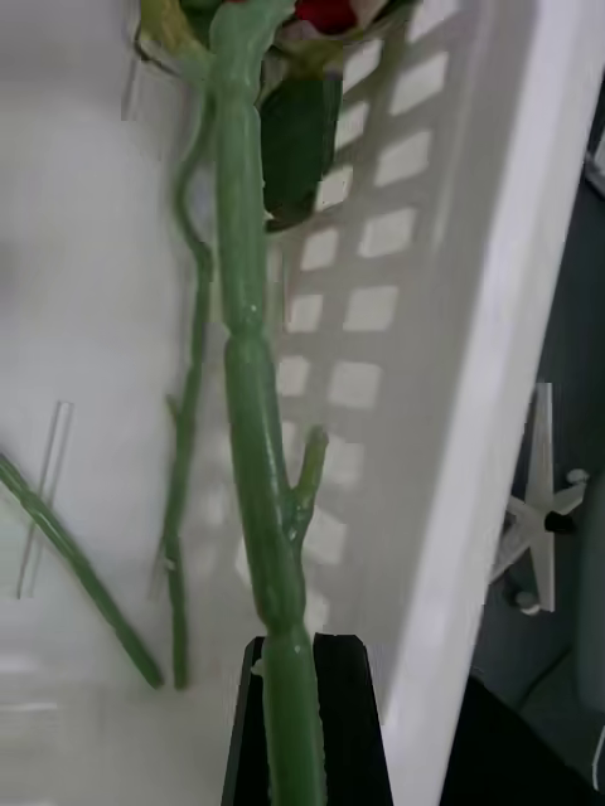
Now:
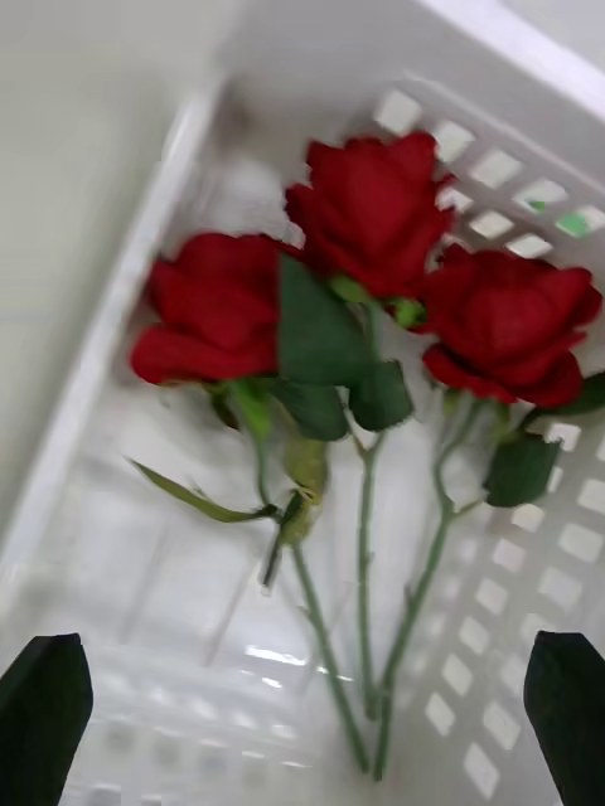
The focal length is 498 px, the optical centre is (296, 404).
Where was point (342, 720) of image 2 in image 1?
[108, 621]
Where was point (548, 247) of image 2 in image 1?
out of view
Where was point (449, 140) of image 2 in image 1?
out of view
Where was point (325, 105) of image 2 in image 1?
out of view
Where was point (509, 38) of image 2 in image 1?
out of view
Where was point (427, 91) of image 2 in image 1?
out of view
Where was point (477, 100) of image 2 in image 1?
out of view
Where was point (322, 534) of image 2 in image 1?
out of view
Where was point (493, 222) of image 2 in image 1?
out of view
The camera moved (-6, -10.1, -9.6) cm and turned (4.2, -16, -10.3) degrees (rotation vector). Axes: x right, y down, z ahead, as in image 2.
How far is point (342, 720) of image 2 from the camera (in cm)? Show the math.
Match in image 1: (108, 621)
Lens distortion: small
Without the rotation = (108, 621) rotated by (-4.2, 16, 10.3) degrees = (215, 624)
Parallax in x = 215 - 342 = -127 px
Pixels from centre = 215 - 296 = -81 px
Depth = (focal length × move right - pixels from centre × move ahead) / parallax = (498 × (-6) - (-81) × (-9.6)) / (-127) = (-2988 - 777.6) / (-127) = -3765.6 / (-127) = 29.7 cm
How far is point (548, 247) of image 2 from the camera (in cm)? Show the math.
Match in image 1: out of view, so can't triangulate
Depth by eye ≈ 25.0 cm
